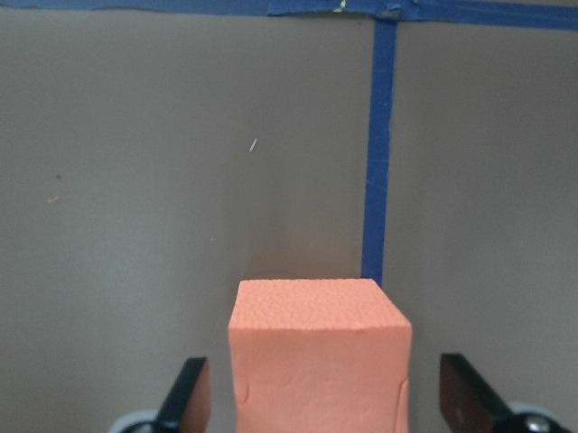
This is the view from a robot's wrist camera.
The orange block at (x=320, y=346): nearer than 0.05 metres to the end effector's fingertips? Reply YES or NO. YES.
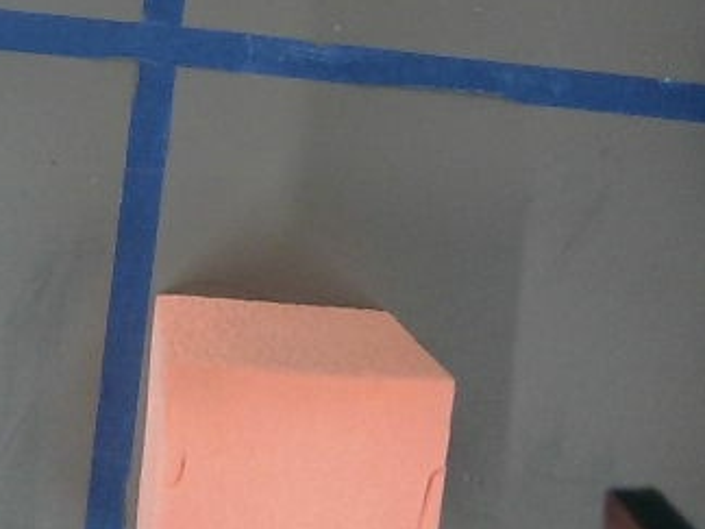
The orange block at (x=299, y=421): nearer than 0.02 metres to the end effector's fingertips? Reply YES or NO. NO.
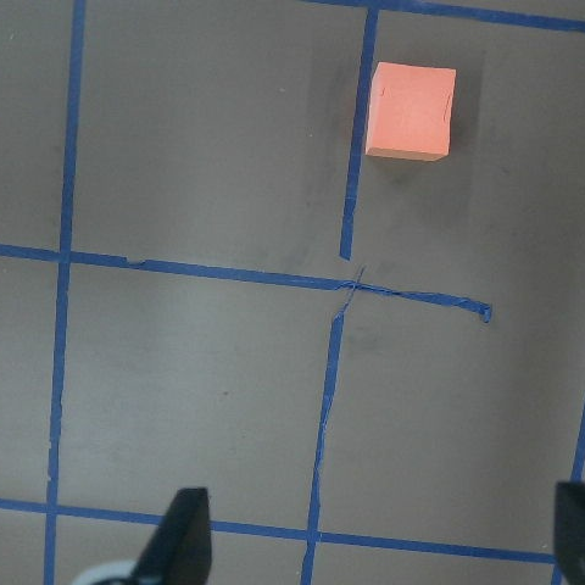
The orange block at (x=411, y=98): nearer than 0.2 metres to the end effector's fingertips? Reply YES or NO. NO.
